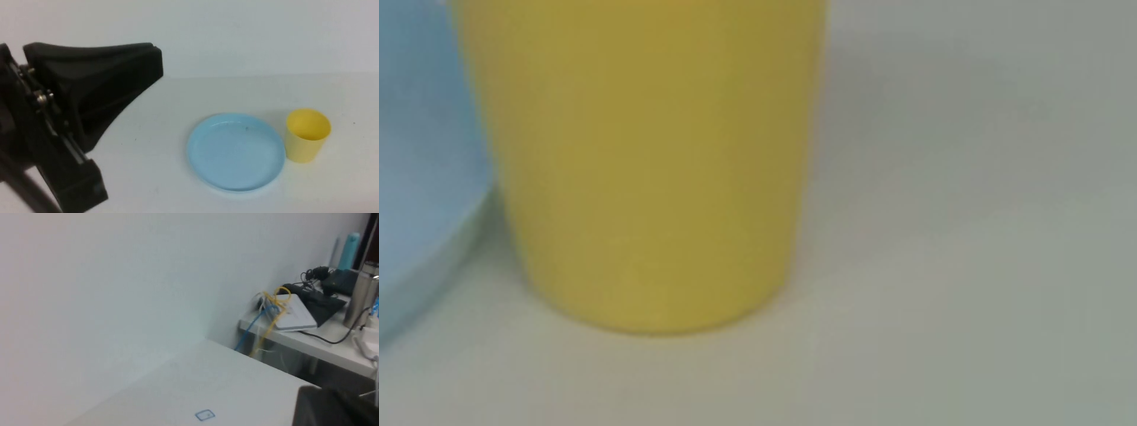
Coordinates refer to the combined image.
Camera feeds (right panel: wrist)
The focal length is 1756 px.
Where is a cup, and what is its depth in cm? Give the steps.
Location: (642, 71)
Edge pixels: (471, 77), (820, 77)
Apparent size = 820 - 471 = 349 px
Actual size: about 6.8 cm
Distance = focal length * actual size / apparent size = 1756 * 6.8 / 349 = 34.2 cm
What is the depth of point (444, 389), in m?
0.359
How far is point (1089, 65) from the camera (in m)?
0.471
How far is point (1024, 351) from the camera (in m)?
0.382
